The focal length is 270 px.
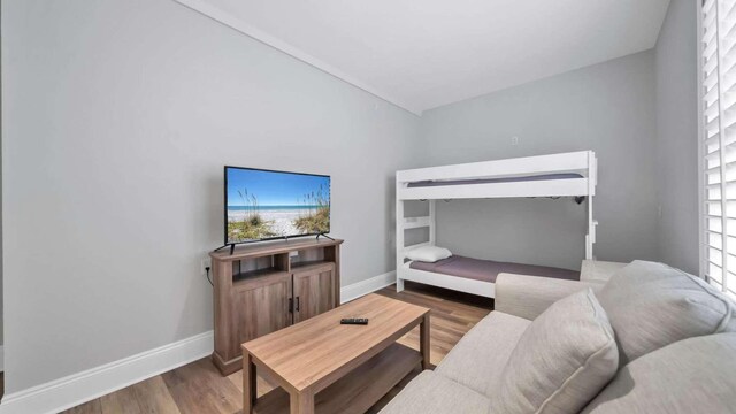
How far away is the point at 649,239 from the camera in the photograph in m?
2.60

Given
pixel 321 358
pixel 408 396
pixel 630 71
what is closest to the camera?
pixel 408 396

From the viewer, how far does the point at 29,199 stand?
143 centimetres

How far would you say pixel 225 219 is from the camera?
191cm

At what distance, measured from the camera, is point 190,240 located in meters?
1.96

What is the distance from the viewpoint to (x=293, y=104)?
256cm

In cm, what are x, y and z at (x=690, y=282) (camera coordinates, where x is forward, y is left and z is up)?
(84, -101, -24)

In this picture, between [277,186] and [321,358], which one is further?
[277,186]

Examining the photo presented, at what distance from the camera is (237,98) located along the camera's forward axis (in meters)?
2.19

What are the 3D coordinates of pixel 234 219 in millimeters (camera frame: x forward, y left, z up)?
(1956, 976, -88)

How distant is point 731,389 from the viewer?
1.42 feet

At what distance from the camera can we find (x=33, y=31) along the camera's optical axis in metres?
1.44

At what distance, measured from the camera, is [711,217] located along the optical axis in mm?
1237

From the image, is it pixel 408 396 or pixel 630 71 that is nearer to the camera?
pixel 408 396

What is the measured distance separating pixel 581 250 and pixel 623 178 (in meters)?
0.83

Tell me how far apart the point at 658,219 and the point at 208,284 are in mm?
3965

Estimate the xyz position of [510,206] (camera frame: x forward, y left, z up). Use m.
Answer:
(3.35, -1.77, 0.01)

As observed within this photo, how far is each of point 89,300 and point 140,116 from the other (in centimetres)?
116

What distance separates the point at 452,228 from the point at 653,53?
2639mm

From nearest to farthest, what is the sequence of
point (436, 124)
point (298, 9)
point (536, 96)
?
1. point (298, 9)
2. point (536, 96)
3. point (436, 124)

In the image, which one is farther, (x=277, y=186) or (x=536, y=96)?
(x=536, y=96)

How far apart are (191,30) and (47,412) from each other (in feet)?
8.15

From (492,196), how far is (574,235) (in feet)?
3.71
